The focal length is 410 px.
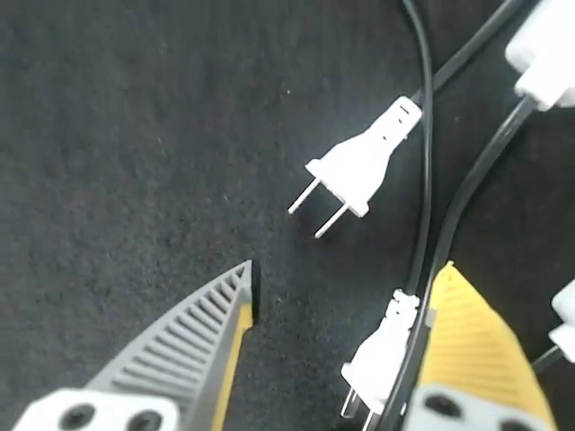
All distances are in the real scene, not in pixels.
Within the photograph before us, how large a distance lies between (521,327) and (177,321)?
0.121 meters

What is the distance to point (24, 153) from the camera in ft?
0.474

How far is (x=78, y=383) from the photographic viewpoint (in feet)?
0.528

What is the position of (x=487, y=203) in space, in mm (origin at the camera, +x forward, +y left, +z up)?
(138, -71, 2)

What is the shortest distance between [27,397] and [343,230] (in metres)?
0.143

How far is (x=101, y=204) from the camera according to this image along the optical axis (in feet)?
0.479

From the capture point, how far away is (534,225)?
0.139m

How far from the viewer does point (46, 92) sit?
0.459ft

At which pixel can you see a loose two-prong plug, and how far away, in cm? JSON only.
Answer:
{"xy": [355, 173], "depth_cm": 12.7}

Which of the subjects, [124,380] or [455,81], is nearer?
[124,380]

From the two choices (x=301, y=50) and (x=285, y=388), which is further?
(x=285, y=388)

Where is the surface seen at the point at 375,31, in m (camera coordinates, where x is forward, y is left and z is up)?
(0.130, -0.031, 0.057)

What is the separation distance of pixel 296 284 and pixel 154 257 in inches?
2.06

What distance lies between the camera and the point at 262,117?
13.7 cm

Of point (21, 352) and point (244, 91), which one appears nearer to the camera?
point (244, 91)

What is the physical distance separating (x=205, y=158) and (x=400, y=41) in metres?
0.074

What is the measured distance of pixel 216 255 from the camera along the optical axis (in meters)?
0.147

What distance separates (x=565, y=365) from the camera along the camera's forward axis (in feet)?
0.483
